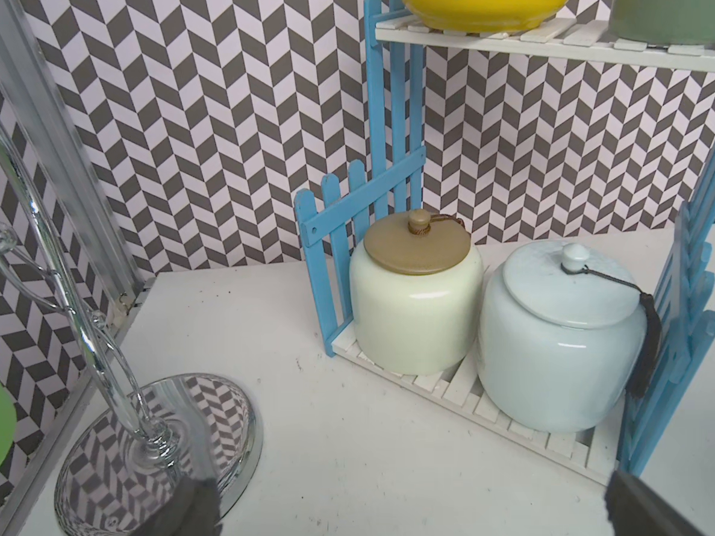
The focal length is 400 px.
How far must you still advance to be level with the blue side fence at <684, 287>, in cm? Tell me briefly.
17.3 cm along the approach axis.
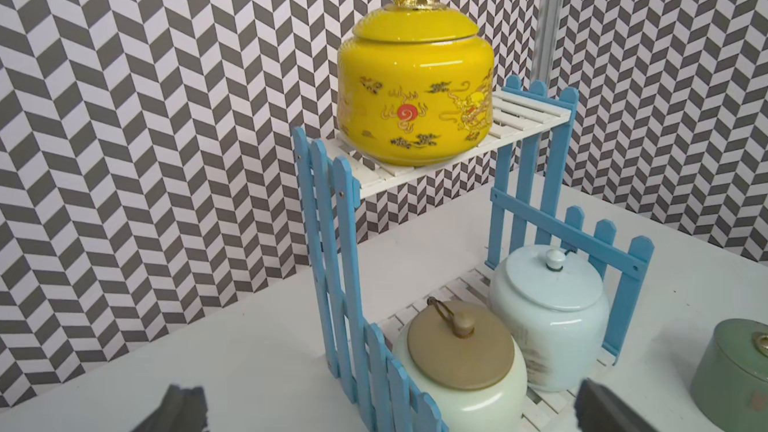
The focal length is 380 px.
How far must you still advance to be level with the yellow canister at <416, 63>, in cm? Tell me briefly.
20.9 cm along the approach axis.
